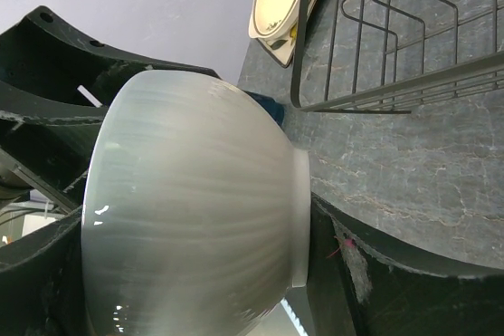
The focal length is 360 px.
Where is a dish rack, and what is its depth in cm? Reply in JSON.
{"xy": [418, 16], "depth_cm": 35.5}
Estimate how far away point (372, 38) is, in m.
0.413
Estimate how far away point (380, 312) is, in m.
0.071
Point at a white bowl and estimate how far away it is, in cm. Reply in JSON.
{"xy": [194, 222], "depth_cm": 9.8}
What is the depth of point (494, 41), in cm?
27.7
